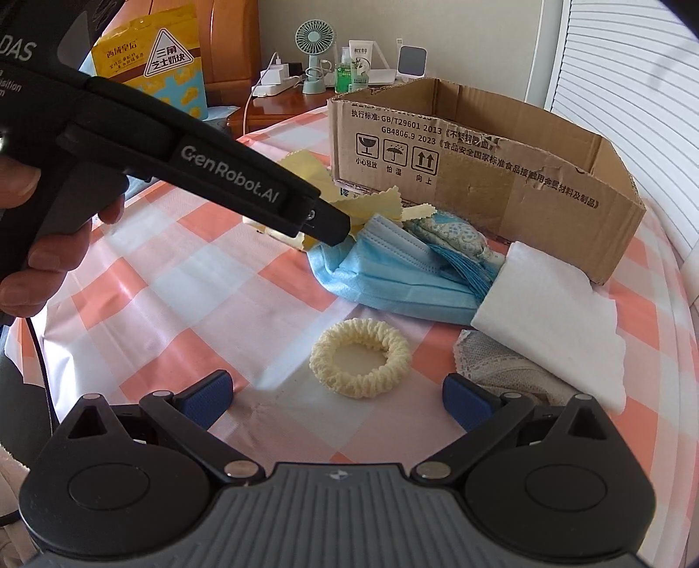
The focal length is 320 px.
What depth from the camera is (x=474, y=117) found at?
0.367 meters

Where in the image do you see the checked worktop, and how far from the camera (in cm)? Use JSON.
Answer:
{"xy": [196, 306], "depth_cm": 18.7}

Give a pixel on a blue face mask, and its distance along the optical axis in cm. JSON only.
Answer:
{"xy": [384, 275], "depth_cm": 16.5}

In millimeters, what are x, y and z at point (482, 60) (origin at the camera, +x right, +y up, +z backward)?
(424, 708, -696)

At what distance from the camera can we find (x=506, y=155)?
6.98 inches

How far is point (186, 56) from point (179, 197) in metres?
0.548

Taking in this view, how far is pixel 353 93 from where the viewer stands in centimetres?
24.3

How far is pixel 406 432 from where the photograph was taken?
0.136 metres

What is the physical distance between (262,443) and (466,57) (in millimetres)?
1050

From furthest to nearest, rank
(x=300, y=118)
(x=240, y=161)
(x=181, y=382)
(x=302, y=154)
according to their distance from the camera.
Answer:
(x=300, y=118)
(x=302, y=154)
(x=181, y=382)
(x=240, y=161)

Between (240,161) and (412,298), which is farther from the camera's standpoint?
(412,298)

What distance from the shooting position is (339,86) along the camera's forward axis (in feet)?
2.280

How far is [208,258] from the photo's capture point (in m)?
0.217

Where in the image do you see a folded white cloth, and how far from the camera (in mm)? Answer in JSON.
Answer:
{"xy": [549, 319], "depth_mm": 145}

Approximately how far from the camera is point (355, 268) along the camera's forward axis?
0.164m

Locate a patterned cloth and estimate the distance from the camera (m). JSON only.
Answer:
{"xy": [454, 233], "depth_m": 0.188}

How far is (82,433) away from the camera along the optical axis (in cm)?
6.1

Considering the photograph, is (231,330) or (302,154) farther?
(302,154)

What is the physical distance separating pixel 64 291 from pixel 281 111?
1.957 feet

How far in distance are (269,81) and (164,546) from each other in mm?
905

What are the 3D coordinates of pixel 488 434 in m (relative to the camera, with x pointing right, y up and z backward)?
(0.036, -0.032, -0.067)

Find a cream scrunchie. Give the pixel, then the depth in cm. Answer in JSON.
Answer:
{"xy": [362, 358], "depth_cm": 16.0}
